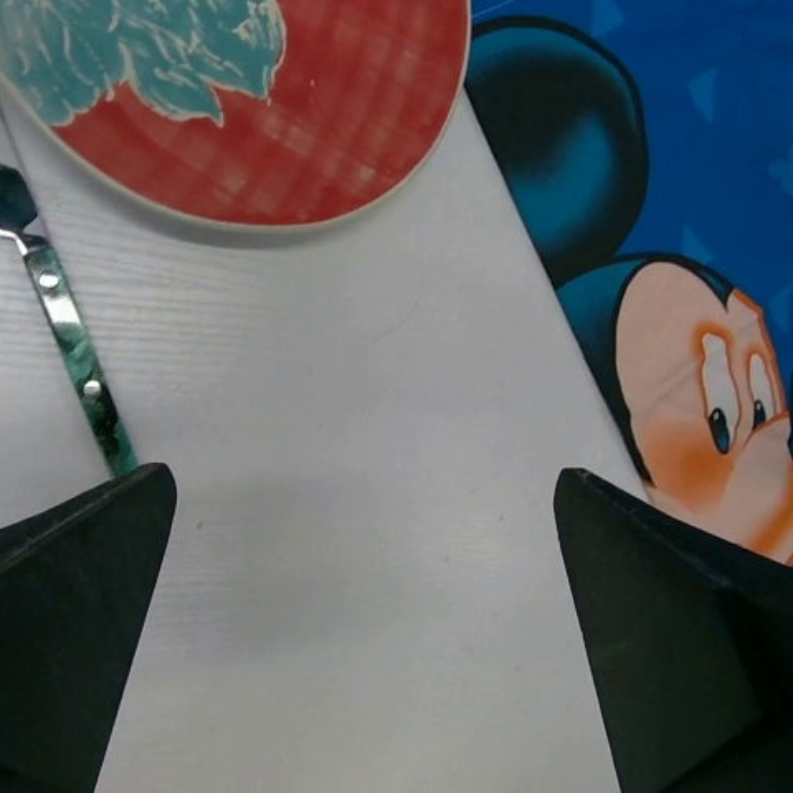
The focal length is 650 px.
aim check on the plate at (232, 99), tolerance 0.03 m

nope

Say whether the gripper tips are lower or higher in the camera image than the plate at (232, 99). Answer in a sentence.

The gripper tips are lower in the camera image.

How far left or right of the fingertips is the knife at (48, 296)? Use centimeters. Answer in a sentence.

The left-right offset of the knife at (48, 296) with respect to the end effector is 13 cm left.

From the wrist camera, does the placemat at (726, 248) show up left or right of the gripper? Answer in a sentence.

Horizontally, the placemat at (726, 248) is offset from the gripper to the right.

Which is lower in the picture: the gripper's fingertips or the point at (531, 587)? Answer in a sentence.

In the picture, the point at (531, 587) appears lower than the gripper's fingertips.

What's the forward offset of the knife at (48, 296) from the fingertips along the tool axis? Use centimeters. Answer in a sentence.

The approach-axis offset between the TCP and the knife at (48, 296) is 11 cm.

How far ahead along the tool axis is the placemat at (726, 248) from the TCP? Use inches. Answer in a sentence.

The along-axis distance from the fingertips to the placemat at (726, 248) works out to 11 in.

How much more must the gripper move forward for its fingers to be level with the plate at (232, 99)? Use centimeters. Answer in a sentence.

The fingertips would come level with the plate at (232, 99) after a forward move of 19 cm.

